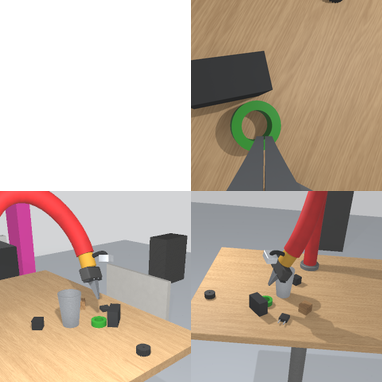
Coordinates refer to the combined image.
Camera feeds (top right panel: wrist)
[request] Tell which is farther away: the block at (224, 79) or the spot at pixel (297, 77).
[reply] The spot at pixel (297, 77).
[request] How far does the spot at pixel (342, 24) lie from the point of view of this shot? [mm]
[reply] Approx. 264 millimeters.
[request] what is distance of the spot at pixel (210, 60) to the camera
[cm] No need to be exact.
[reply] Approx. 14 centimeters.
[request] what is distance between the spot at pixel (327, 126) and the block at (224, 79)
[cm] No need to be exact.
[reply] Approx. 15 centimeters.
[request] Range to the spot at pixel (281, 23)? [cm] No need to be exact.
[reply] Approx. 23 centimeters.
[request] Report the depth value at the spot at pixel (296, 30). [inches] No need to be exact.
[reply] Approx. 9 inches.
